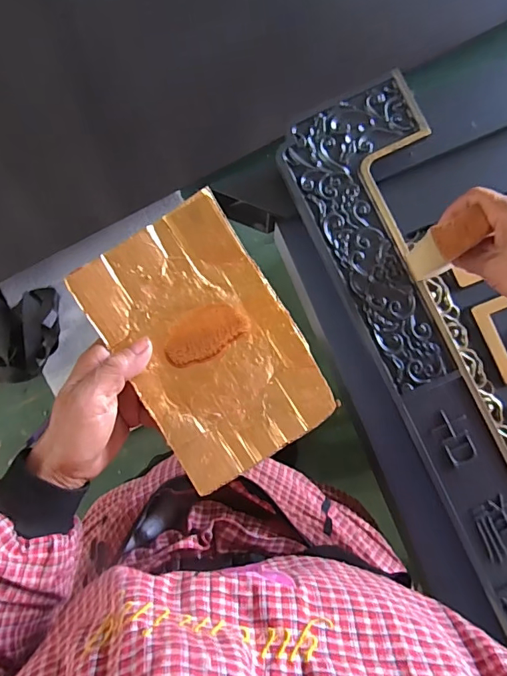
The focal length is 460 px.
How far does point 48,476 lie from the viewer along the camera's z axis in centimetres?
27.1

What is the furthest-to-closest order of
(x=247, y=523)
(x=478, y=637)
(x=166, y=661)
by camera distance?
(x=247, y=523), (x=478, y=637), (x=166, y=661)

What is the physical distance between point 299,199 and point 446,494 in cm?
31.3

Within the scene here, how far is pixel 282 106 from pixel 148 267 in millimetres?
1062

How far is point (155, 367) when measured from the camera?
30.1cm

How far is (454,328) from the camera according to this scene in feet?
1.69

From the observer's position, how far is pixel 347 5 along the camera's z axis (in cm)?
111.1

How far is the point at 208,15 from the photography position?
3.388 ft

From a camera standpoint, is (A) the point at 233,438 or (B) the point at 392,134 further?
(B) the point at 392,134

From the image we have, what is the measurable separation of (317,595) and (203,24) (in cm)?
116.4

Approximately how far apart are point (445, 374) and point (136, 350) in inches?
11.88

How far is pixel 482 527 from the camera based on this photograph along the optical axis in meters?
0.44

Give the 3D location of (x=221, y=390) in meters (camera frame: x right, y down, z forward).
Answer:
(-0.023, 0.036, 0.304)

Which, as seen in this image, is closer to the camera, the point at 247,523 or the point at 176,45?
the point at 247,523

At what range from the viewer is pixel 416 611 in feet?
0.84

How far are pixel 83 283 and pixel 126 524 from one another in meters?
0.20

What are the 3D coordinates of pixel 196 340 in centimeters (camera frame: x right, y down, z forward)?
(-4.0, 0.2, 30.4)

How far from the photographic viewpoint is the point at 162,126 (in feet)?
3.75

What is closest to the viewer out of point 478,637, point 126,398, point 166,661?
point 166,661

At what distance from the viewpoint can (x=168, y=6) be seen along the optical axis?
3.263 feet

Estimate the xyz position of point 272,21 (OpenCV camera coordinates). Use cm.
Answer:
(3.7, -73.4, 109.0)

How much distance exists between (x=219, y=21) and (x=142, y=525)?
43.43 inches

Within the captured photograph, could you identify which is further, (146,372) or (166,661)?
(146,372)
